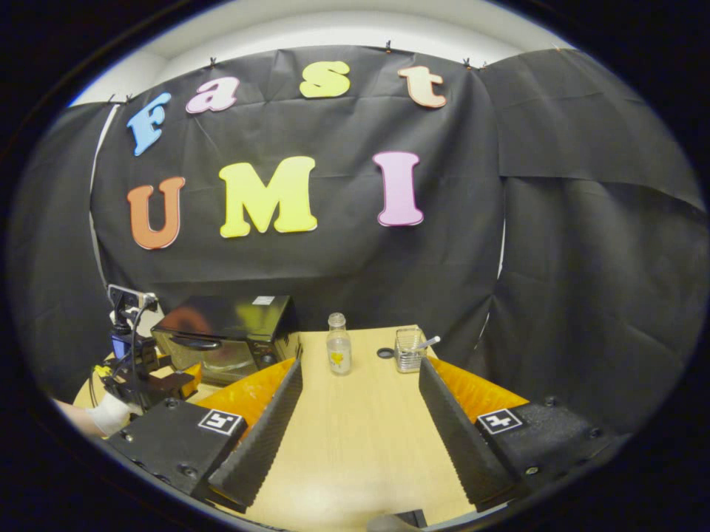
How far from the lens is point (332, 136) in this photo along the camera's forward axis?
722mm

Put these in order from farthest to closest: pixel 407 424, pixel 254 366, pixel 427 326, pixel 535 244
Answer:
pixel 427 326
pixel 535 244
pixel 254 366
pixel 407 424

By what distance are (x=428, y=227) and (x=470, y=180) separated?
28.1 centimetres

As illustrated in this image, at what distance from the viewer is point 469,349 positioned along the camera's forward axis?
96.8 centimetres

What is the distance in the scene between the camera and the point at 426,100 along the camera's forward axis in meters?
0.687

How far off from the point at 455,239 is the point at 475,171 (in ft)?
1.049

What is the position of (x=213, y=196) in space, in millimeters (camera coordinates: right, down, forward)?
(-512, -287, 713)

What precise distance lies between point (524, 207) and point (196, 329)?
108.4cm

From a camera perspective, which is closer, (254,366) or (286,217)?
(254,366)

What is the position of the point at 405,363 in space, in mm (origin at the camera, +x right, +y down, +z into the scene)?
(131, 284, 555)

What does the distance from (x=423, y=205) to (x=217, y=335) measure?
771mm

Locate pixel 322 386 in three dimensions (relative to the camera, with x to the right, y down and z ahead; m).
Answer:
(-0.080, 0.339, 0.513)

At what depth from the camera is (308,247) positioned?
2.638 ft

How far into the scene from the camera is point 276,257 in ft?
2.629

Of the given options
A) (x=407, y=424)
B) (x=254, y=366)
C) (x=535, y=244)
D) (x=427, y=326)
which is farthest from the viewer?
(x=427, y=326)

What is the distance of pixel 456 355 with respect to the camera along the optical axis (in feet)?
3.190

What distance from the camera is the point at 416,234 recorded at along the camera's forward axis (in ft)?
2.688

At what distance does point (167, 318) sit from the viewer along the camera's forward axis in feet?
1.533

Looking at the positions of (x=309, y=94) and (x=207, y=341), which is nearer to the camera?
(x=207, y=341)

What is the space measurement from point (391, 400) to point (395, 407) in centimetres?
2.5

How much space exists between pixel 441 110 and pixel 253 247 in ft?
3.082

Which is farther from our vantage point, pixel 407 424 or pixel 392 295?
pixel 392 295

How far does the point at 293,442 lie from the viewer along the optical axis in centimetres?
33.1
